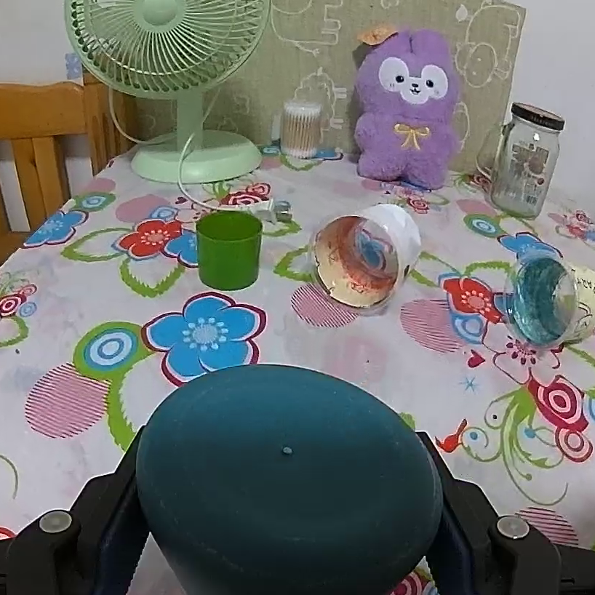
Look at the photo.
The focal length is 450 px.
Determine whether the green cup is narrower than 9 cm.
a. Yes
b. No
a.
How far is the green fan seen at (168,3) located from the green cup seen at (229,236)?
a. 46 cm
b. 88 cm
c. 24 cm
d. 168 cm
c.
